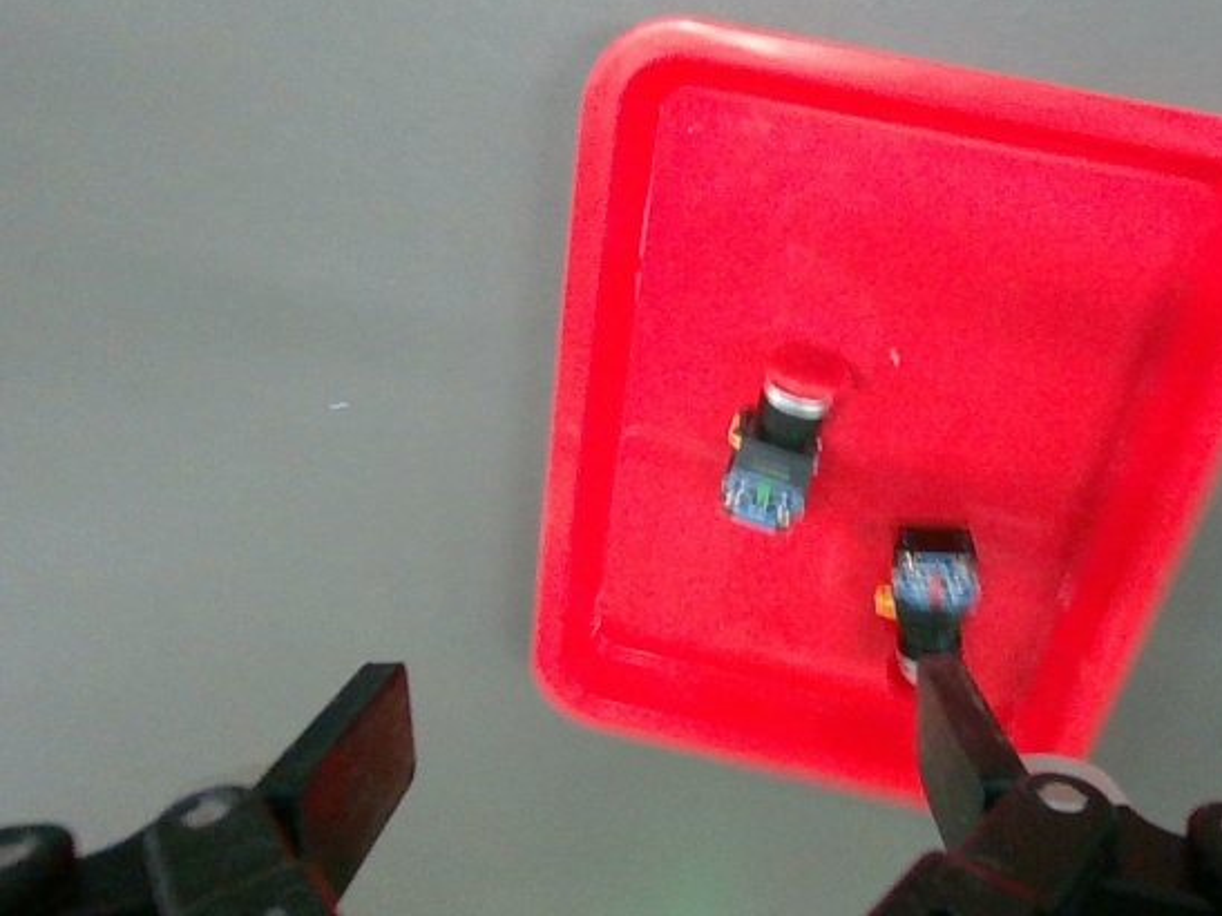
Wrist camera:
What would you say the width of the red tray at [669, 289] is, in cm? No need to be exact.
27 centimetres
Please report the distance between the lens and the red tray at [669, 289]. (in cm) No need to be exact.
37 centimetres
